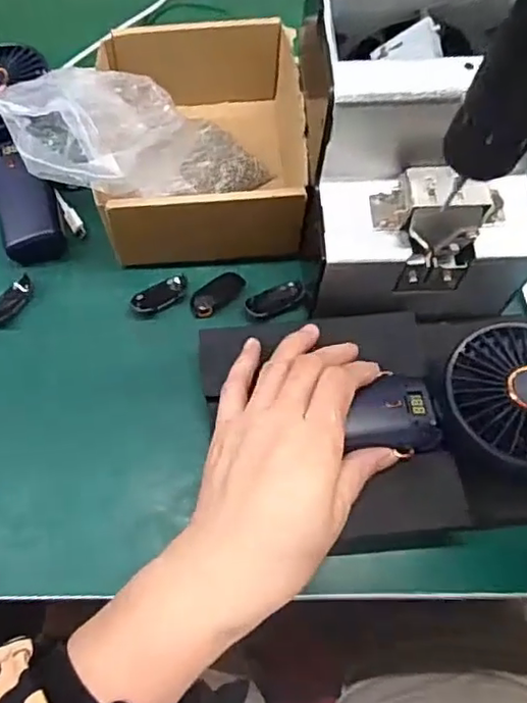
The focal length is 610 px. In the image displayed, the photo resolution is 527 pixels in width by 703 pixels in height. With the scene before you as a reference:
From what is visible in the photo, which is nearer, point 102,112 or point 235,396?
point 235,396

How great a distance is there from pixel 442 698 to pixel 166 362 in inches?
14.35

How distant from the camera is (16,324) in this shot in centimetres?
42.4

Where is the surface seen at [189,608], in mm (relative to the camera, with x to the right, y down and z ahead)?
(-36, 119, 279)

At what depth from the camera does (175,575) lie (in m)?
0.29

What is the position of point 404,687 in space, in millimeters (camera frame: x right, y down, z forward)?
(113, 280, 524)

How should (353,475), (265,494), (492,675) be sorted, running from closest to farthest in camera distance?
(265,494), (353,475), (492,675)

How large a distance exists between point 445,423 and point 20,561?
26.3 cm

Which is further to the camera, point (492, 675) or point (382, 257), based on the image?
point (492, 675)

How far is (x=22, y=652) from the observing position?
0.902ft

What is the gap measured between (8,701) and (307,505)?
160mm

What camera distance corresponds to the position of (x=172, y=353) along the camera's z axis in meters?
0.41

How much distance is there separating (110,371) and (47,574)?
13.3cm

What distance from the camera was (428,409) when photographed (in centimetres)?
35.7

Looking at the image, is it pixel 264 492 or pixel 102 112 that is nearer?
pixel 264 492

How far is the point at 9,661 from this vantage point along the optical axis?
10.82 inches

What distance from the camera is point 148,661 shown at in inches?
10.57

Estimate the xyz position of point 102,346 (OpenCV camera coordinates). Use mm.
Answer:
(-113, -3, 412)

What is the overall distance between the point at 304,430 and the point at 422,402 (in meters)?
0.09

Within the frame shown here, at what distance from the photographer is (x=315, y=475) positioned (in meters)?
0.30

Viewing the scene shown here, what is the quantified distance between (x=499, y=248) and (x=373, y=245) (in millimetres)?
70

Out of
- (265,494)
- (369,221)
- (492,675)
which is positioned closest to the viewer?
(265,494)

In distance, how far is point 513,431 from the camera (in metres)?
0.35
